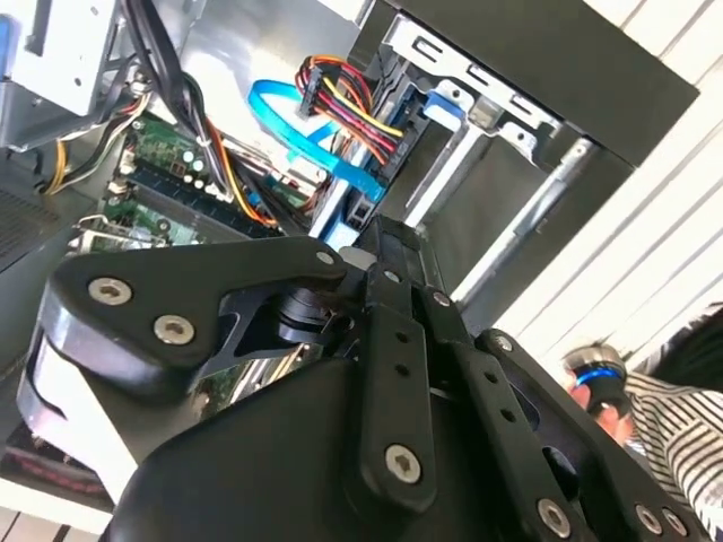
Is it the case that the spot at <678, 193> is closer to the camera than the spot at <498, 368>? (Y/N) N
For this photo, is the spot at <359, 49> or the spot at <651, 311> closer to the camera? Reply in plain English. The spot at <359, 49> is closer to the camera.
Judging from the image, how far is the spot at <651, 311> from the spot at <678, 193> in inches? Reply in plain English. Close to 4.8 inches.
Could you estimate how far the spot at <702, 64> is from the camera in inches? Reply in plain English. It's 12.9 inches away.
